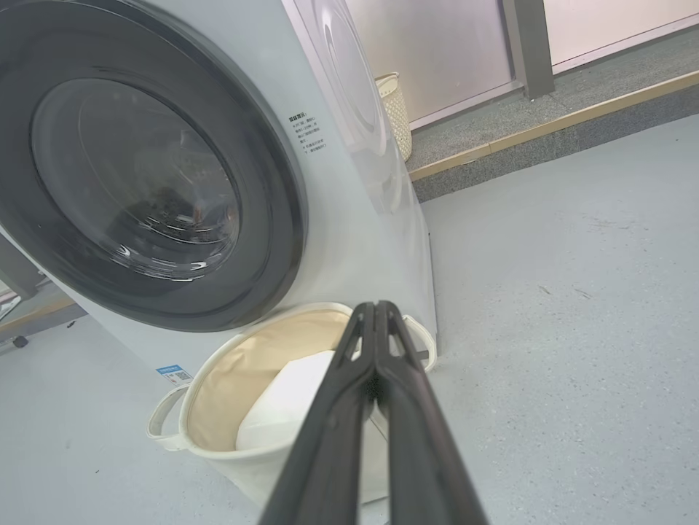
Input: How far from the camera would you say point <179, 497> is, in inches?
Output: 27.9 inches.
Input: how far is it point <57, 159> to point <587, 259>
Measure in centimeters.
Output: 95.5 centimeters.
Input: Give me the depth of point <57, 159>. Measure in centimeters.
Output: 55.0 centimeters.
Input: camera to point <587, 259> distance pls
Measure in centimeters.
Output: 71.3 centimeters.
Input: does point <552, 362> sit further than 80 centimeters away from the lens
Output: No.
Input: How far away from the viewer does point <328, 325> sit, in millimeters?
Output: 635 millimeters.
